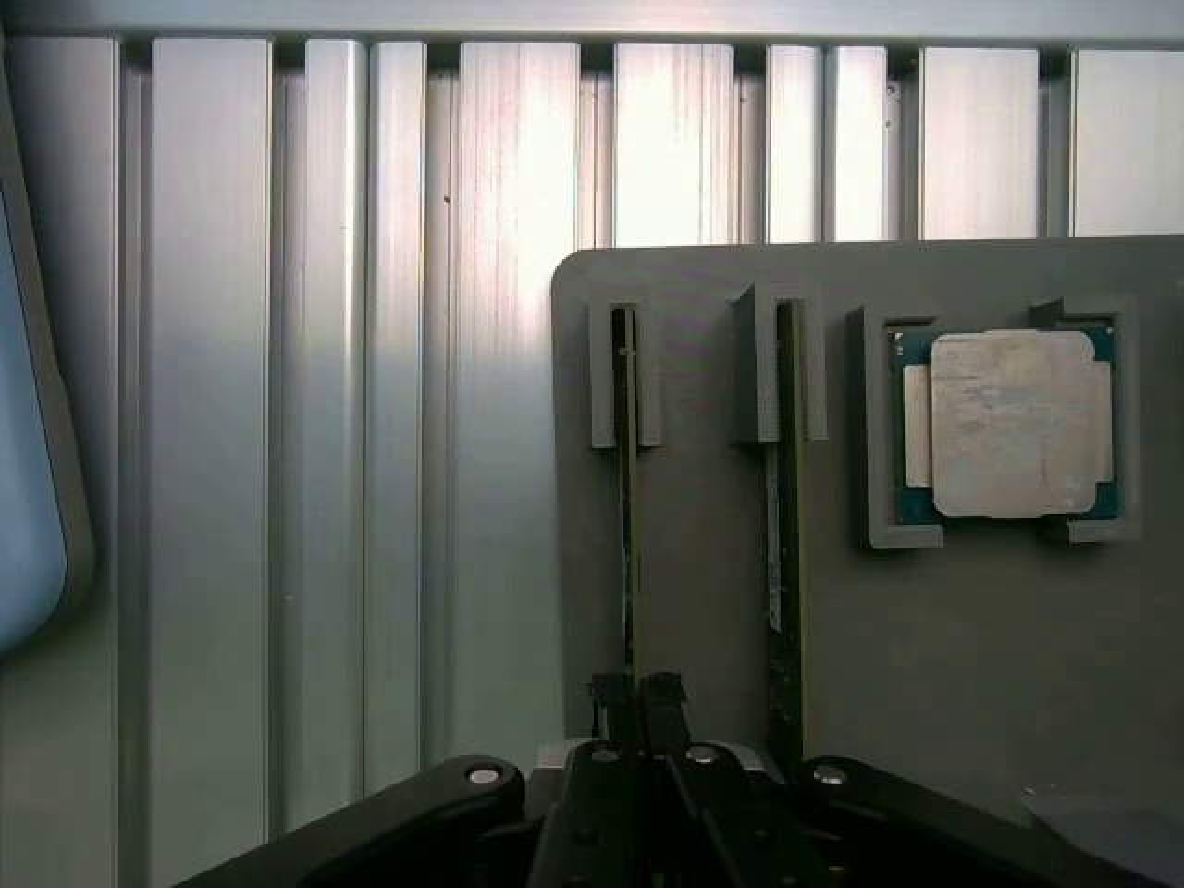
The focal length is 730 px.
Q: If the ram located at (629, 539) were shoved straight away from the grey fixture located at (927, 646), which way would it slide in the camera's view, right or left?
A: Left.
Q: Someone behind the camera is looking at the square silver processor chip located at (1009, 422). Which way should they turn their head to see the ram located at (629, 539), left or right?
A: Left.
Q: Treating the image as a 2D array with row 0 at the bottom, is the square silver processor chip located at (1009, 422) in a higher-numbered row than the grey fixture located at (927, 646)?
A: Yes.
